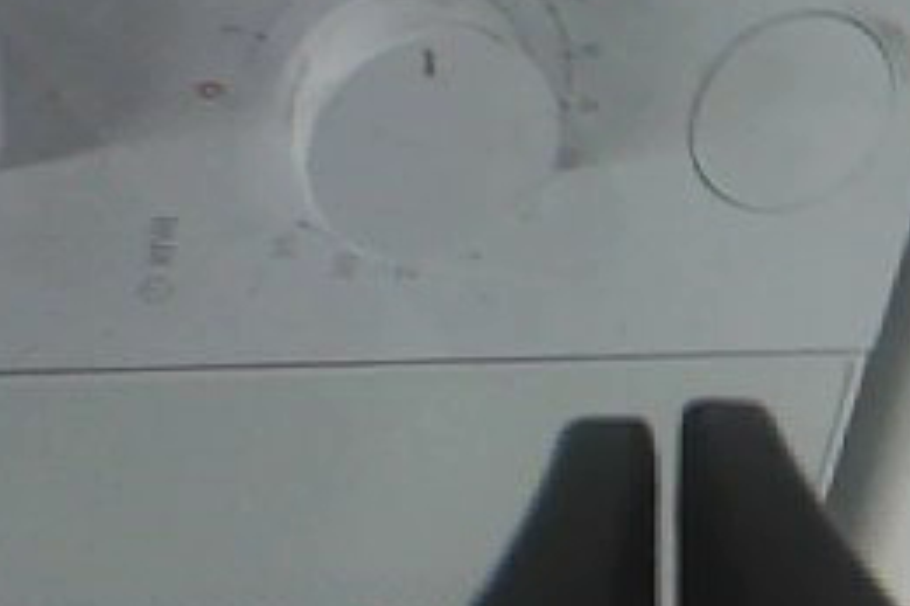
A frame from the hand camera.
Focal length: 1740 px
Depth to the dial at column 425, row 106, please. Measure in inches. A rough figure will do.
Roughly 9 in.
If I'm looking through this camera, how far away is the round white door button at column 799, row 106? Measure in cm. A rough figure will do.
Roughly 28 cm.
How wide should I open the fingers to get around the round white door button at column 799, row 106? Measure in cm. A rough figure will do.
Roughly 3 cm.
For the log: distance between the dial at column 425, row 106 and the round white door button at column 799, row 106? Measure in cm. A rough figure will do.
Roughly 7 cm.
